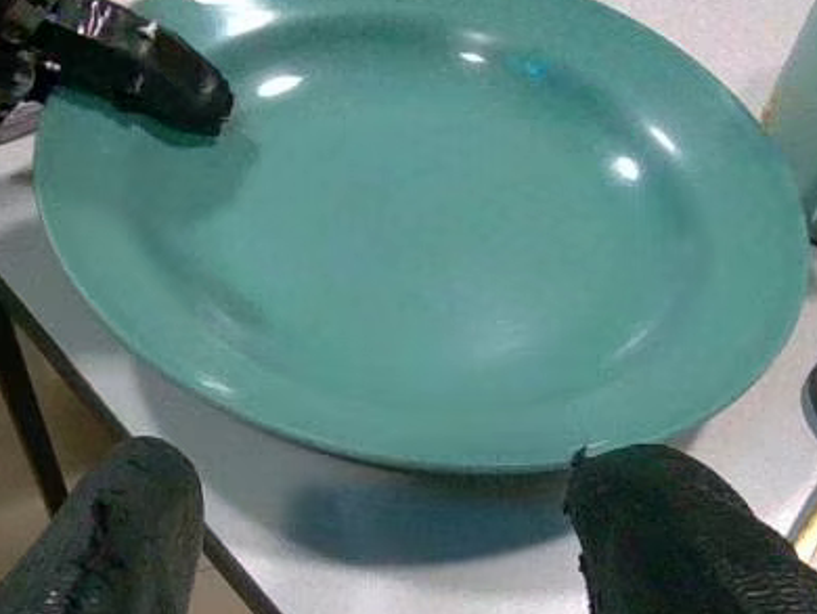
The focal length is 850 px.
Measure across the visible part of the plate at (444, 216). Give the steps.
Real size ~ 22.5 cm
Endpoints: (42, 123), (803, 299)
Size in the image = sqrt((803 - 42)**2 + (299 - 123)**2) = 781 px
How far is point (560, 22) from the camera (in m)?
0.307
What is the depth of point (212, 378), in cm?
21.1
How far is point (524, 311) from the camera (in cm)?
25.6
